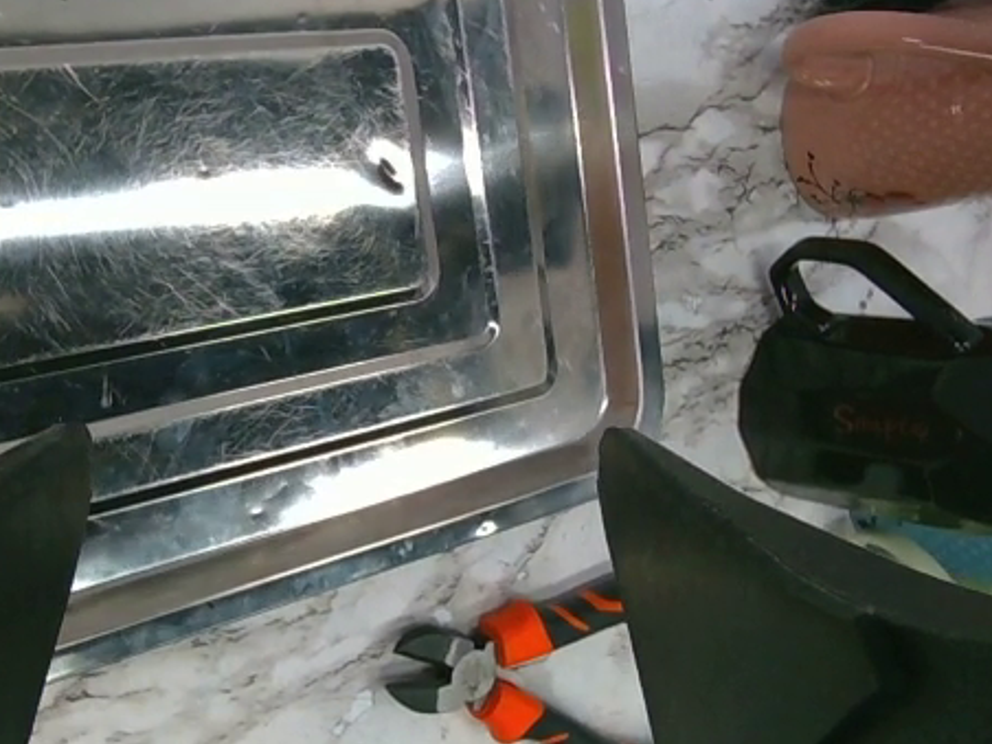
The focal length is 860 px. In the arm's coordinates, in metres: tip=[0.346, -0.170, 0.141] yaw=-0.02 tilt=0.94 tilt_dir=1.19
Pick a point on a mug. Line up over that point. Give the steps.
Mug: at (929, 415)
Where the gripper would land: (179, 392)
Offset right in the image ≈ 0.246 m
Offset up in the image ≈ -0.011 m
Image right, in the arm's axes = (cos(yaw), sin(yaw)) = (cos(-0.02), sin(-0.02)) = (1.000, -0.020)
Image up, in the arm's axes = (-sin(yaw), cos(yaw)) = (0.020, 1.000)
Move = offset right · image right + offset up · image up = 0.246 · (1.000, -0.020) + (-0.011) · (0.020, 1.000) = (0.246, -0.016) m
Goal = tip + move = (0.346, -0.170) + (0.246, -0.016) = (0.592, -0.186) m
Distance to move = √(0.246² + (-0.016)²) = 0.247 m
Already lined up (within 0.02 m)? 0.247 ≥ 0.02, so no
